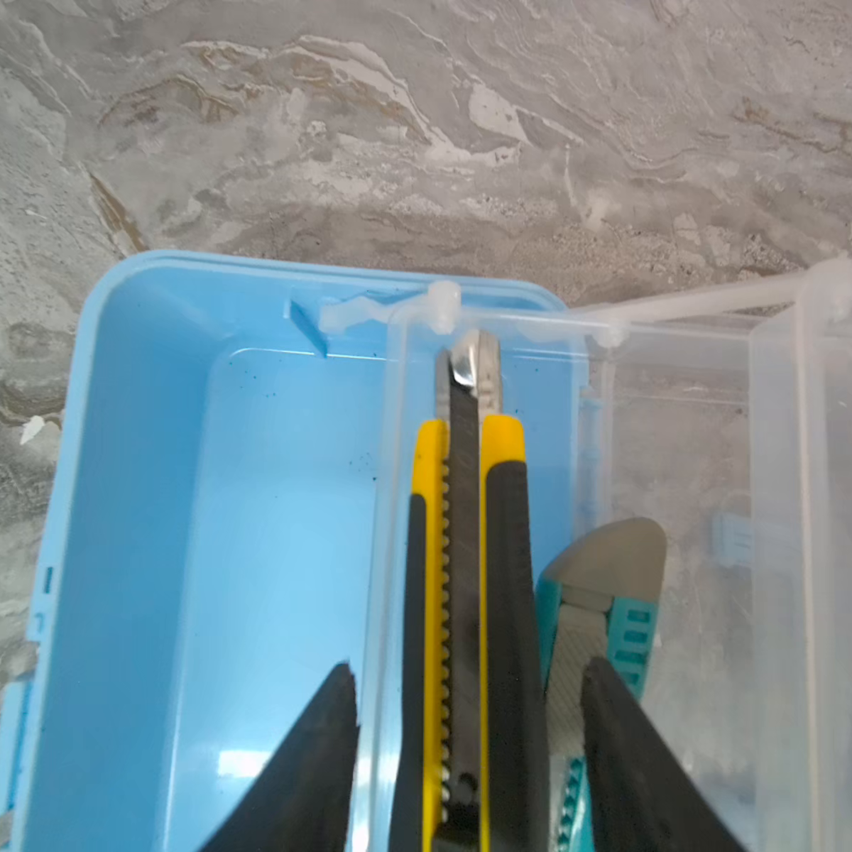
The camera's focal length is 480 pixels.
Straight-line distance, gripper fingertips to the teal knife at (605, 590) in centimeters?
About 5.2 centimetres.
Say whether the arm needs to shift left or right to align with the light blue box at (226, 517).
That's left.
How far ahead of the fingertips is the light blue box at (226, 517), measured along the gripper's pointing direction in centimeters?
10.5 centimetres forward.
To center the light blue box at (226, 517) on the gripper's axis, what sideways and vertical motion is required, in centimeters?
Shift 9.9 centimetres left and 4.0 centimetres down.
